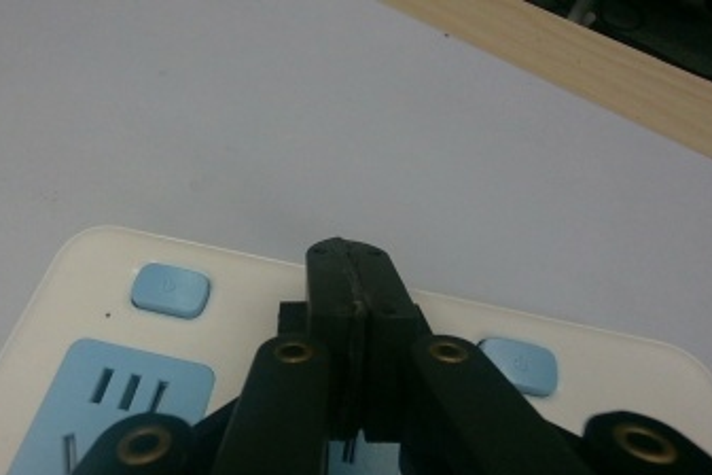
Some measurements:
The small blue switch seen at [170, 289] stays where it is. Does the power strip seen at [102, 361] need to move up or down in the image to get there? up
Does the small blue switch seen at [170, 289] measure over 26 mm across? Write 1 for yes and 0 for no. 0
